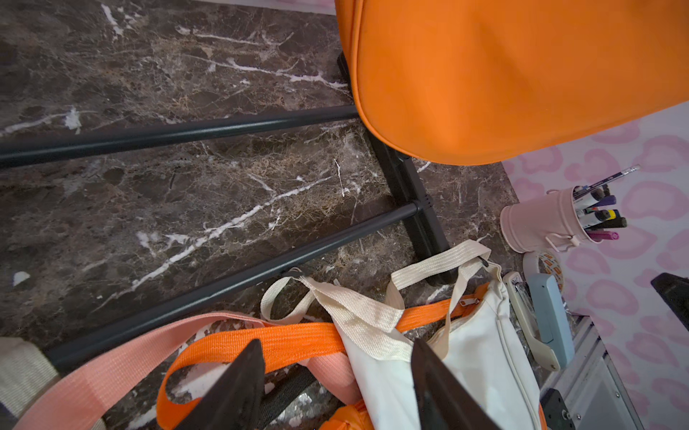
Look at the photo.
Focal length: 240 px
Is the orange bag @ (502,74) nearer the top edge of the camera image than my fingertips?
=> yes
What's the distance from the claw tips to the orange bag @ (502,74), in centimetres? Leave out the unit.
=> 19.9
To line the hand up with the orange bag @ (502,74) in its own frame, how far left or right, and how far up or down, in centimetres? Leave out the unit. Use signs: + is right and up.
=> (11.7, 9.4)
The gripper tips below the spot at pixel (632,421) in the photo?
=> no
